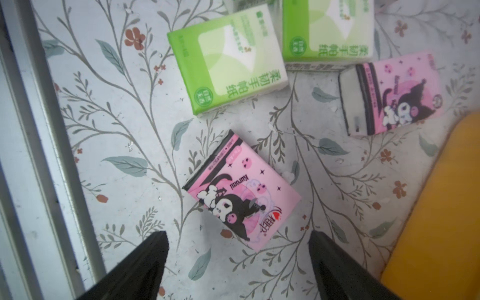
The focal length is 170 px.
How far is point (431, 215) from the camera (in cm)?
14.6
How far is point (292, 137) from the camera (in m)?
0.15
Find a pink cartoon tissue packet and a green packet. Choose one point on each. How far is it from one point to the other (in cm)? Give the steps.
Pink cartoon tissue packet: at (235, 184), depth ≈ 12.0 cm
Green packet: at (227, 52), depth ≈ 11.4 cm
Offset across the image ≈ 8.5 cm
Depth offset = 12.0 - 11.4 = 0.6 cm
Distance = √(offset across the image² + depth offset²) = √(8.5² + 0.6²) = 8.5 cm
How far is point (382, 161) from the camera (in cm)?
16.4
